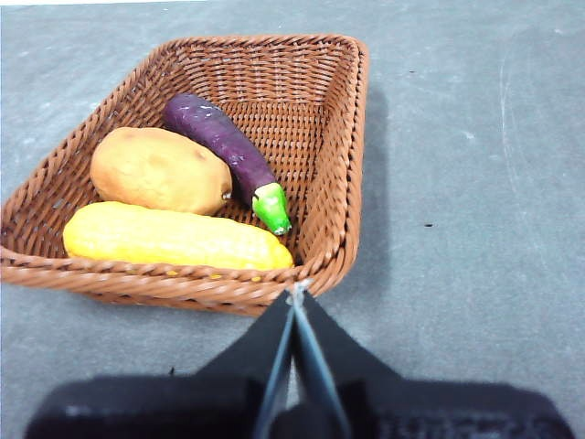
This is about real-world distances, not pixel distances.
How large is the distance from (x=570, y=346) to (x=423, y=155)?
0.18 meters

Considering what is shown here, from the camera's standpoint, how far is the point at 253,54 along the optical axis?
0.38 m

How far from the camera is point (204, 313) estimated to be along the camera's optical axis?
0.795 ft

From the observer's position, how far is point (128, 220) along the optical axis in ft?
0.74

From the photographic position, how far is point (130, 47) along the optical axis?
0.55 metres

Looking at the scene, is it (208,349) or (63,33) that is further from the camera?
(63,33)

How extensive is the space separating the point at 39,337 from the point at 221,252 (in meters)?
0.12

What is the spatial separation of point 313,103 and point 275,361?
339mm

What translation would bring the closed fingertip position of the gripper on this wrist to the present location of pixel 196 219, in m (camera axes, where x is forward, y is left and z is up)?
(0.094, 0.057, 0.025)

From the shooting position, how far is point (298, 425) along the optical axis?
0.384ft

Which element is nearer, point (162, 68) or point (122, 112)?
point (122, 112)

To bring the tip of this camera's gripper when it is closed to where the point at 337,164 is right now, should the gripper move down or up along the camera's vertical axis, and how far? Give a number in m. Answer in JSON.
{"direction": "up", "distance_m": 0.057}

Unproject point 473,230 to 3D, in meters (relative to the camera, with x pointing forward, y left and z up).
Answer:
(0.279, -0.118, -0.009)

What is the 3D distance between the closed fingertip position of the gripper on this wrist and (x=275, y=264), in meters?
0.08

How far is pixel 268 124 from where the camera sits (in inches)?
14.65

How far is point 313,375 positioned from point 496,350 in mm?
165

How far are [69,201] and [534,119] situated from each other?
377 millimetres

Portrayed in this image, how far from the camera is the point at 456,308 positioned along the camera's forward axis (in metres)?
0.24

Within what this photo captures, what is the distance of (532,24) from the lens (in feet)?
1.72

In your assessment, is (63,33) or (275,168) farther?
(63,33)

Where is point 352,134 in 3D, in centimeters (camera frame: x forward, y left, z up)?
(25.6, -3.3, 5.2)

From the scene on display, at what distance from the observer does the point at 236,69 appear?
389 millimetres

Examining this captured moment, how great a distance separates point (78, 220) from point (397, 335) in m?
0.18

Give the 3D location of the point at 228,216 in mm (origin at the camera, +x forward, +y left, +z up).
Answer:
(283, 49, 1)

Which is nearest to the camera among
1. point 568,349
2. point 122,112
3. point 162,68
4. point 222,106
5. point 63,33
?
point 568,349

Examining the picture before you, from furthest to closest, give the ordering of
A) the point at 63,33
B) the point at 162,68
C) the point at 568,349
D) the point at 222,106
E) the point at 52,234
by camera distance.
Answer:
1. the point at 63,33
2. the point at 222,106
3. the point at 162,68
4. the point at 52,234
5. the point at 568,349

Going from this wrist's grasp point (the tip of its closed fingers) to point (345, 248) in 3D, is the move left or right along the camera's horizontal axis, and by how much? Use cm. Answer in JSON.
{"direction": "right", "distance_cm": 2.1}
